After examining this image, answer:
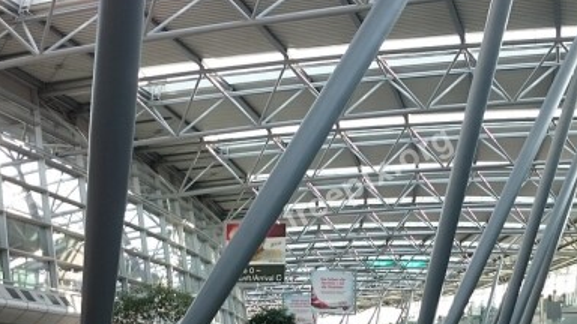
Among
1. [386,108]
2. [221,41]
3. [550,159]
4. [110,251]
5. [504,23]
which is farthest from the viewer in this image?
[386,108]

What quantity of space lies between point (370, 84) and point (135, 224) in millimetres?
14308

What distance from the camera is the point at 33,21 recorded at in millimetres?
26615

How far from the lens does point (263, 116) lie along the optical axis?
32096 mm

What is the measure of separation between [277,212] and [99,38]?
14.4 ft

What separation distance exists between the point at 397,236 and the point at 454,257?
11095 millimetres

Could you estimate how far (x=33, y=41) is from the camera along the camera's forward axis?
26354 millimetres

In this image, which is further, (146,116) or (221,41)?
(146,116)

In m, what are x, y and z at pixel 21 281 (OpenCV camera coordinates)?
(-9.10, 4.16, 29.91)

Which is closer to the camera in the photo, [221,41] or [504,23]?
[504,23]

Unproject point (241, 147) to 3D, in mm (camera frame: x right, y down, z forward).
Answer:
(-2148, -639, 39666)

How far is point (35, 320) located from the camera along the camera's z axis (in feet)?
97.2

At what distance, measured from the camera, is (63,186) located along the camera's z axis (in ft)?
113

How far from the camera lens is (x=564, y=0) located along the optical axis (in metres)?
23.8

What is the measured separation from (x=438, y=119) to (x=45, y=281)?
16.7 m

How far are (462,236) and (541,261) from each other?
31.3m

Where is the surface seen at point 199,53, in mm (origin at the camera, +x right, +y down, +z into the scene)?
(-2866, -3547, 28334)

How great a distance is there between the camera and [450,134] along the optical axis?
36.3 metres

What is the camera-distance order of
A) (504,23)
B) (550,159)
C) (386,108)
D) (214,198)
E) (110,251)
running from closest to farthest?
1. (110,251)
2. (504,23)
3. (550,159)
4. (386,108)
5. (214,198)

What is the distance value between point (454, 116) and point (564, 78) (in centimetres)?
1529

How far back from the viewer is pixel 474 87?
50.9ft

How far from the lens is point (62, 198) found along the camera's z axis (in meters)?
33.8

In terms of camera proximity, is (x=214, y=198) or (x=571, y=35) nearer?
(x=571, y=35)
